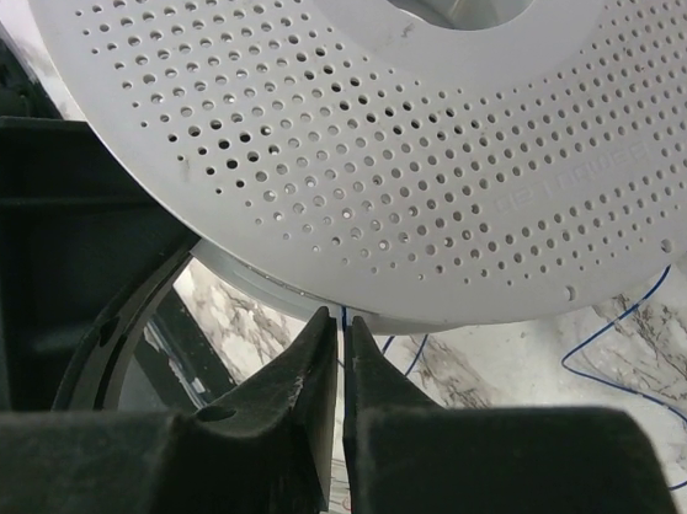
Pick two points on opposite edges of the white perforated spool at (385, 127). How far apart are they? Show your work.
True size ≈ 7.3 cm
Opposite edges: (385, 0), (385, 316)
Apparent size = 316 - 0 = 316 px
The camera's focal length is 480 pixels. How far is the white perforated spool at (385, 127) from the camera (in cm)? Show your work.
Distance = focal length × true size / apparent size = 480 × 7.3 / 316 = 11.1 cm
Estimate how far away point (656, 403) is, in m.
0.268
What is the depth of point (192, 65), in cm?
10.2
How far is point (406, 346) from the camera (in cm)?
35.2
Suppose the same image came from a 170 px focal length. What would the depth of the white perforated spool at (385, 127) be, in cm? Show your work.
Distance = focal length × true size / apparent size = 170 × 7.3 / 316 = 3.9 cm
